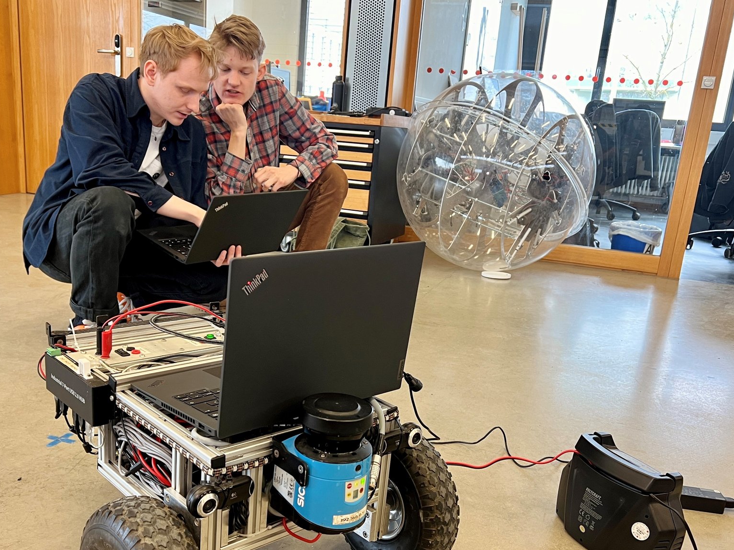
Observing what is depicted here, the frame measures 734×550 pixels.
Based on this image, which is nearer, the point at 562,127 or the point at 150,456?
the point at 150,456

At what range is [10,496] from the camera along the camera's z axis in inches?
45.5

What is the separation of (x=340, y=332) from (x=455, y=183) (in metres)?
2.39

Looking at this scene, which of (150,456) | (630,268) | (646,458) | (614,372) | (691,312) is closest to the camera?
(150,456)

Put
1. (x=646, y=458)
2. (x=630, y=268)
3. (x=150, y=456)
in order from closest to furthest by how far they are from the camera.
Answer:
(x=150, y=456) < (x=646, y=458) < (x=630, y=268)

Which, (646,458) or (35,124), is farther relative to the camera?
(35,124)

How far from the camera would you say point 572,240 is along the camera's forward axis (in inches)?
166

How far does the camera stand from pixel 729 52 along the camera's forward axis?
19.7 ft

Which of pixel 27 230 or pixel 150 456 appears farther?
pixel 27 230

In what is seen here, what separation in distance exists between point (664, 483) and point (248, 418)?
75cm

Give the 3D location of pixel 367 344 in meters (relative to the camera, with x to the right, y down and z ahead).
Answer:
(0.00, 0.10, 0.93)

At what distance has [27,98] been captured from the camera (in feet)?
16.3

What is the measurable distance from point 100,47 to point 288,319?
15.4 feet

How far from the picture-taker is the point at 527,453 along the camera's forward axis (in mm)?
1556

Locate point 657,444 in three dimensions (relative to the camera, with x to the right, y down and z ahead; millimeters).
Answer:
(749, 438, 1676)

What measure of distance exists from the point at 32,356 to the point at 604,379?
70.6 inches

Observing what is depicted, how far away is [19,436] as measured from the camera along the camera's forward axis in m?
1.37

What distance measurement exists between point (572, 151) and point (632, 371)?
125 centimetres

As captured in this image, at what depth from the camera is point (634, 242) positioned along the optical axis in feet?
13.4

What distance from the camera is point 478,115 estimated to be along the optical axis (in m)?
3.12

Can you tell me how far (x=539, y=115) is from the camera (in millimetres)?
3099

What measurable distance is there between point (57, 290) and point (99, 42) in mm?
2923

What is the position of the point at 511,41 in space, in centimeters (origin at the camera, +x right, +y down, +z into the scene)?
(95, -153, 420)
